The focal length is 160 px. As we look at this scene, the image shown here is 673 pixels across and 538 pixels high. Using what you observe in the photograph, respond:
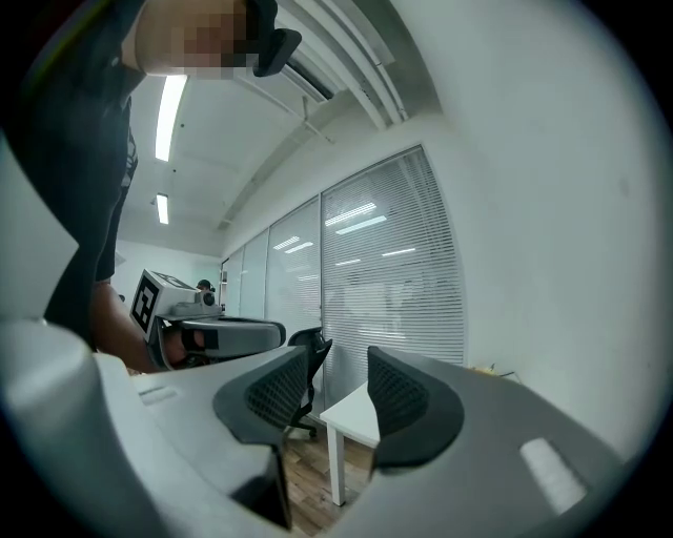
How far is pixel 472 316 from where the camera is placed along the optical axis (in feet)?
2.370

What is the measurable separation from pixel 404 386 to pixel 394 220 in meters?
1.221

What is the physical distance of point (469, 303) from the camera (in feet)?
2.452

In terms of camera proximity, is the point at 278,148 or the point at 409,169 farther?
the point at 278,148

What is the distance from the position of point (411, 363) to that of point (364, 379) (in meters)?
1.316

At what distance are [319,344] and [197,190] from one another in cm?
414.7

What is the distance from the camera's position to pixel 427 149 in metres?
0.997

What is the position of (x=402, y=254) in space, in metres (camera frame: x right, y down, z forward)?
(0.471, -0.087, 1.067)

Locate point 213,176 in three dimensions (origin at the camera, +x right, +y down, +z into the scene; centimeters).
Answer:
(-247.7, -186.5, 251.1)

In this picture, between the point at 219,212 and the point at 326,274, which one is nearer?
the point at 326,274

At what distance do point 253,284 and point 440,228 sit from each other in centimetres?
270.9

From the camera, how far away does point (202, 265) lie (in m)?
3.895

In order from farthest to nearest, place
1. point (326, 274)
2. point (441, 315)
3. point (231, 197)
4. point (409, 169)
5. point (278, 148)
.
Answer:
point (231, 197)
point (278, 148)
point (326, 274)
point (409, 169)
point (441, 315)

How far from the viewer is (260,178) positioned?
2.894 m

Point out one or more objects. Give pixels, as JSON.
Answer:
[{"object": "windows", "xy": [389, 274]}]

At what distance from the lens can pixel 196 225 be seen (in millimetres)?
3834

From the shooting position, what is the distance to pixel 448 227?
0.885m

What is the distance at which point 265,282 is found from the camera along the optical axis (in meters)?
2.278
